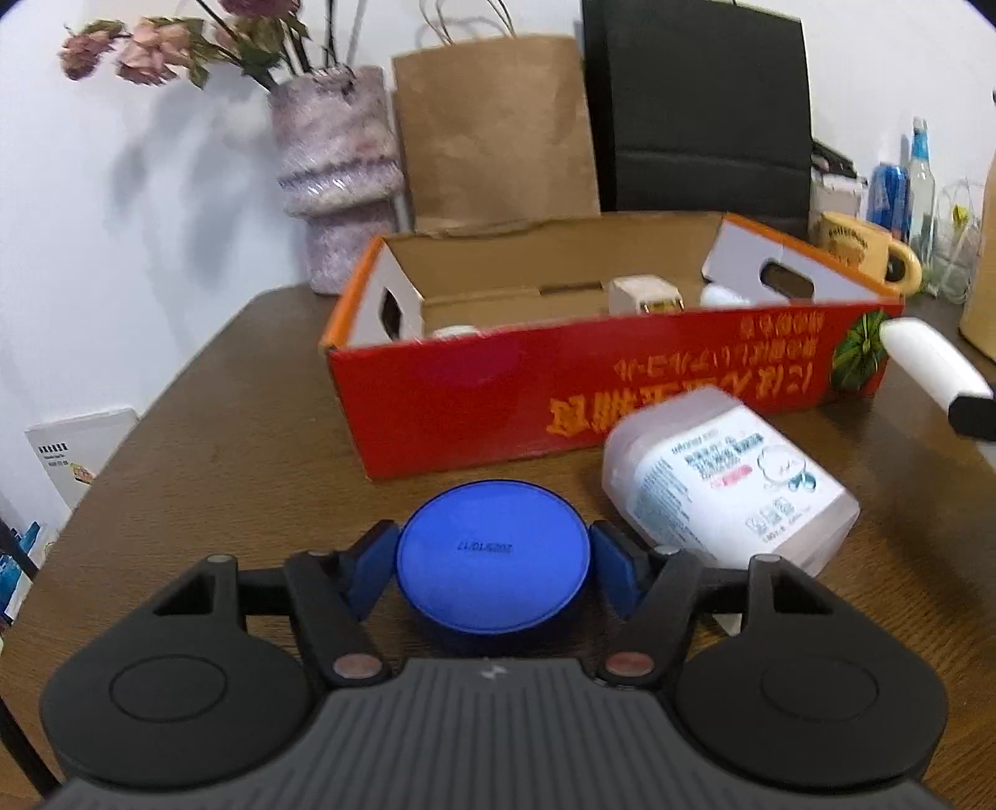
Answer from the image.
the round blue tin at (492, 558)_width (inches): 2.4
depth of the round blue tin at (492, 558) (inches): 5.6
